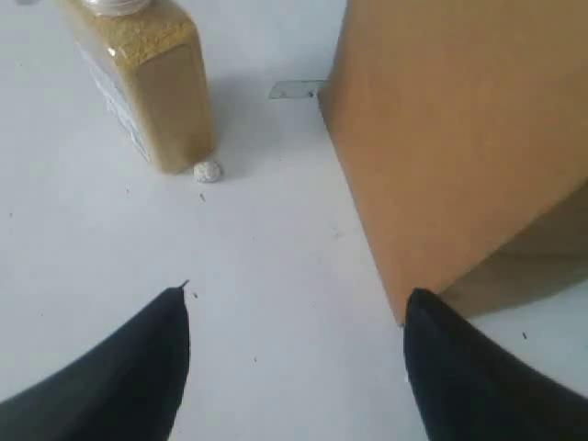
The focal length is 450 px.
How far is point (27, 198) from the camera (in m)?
0.33
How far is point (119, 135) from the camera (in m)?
0.36
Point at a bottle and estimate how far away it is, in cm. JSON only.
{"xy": [140, 45], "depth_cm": 24.3}
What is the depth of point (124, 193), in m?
0.34
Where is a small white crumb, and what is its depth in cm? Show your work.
Location: (207, 172)
Opposite edges: (194, 173), (222, 170)
Apparent size = √((222 − 194)² + (173 − 170)²) = 28 px
Physical size ≈ 2.1 cm
Depth = focal length × physical size ÷ apparent size = 450 × 2.1 ÷ 28 = 33.8 cm
